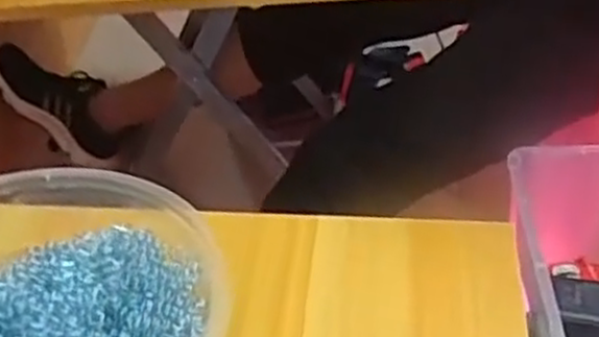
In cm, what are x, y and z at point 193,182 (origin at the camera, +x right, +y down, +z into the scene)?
(-17.1, 2.1, 132.9)

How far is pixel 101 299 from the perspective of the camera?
14.37 inches

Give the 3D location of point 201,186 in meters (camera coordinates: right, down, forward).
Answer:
(-0.158, 0.028, 1.333)

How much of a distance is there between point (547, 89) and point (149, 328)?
2.330 feet

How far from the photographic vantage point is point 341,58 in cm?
120.1

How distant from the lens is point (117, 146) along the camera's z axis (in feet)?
4.180

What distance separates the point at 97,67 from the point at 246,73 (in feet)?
1.134

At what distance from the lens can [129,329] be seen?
36.5 centimetres

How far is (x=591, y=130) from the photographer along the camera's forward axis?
84.7 centimetres

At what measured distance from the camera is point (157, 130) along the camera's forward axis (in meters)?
1.262

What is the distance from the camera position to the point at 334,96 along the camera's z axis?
1273 mm

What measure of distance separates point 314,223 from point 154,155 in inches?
34.20

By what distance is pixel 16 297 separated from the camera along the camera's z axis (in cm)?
36.0

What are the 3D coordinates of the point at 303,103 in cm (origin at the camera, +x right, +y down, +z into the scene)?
(0.6, -10.1, 126.6)

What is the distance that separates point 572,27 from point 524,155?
0.201 m

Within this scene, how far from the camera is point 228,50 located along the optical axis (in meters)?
1.142
